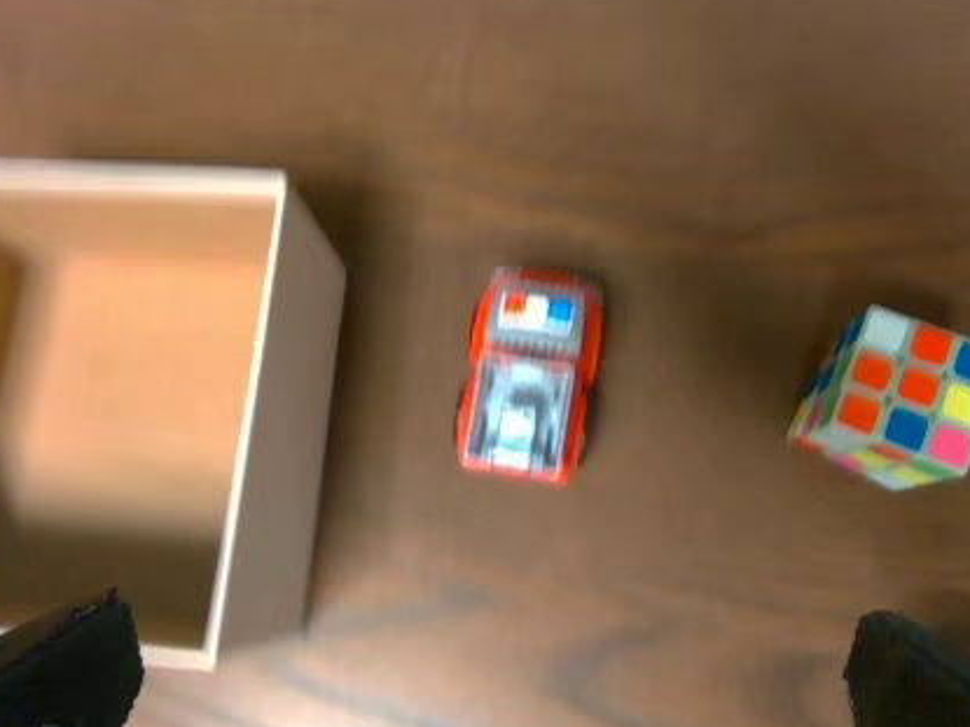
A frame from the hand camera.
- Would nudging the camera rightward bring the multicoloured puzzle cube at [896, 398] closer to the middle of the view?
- Yes
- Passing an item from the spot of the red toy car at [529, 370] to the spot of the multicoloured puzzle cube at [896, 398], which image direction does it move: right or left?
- Right
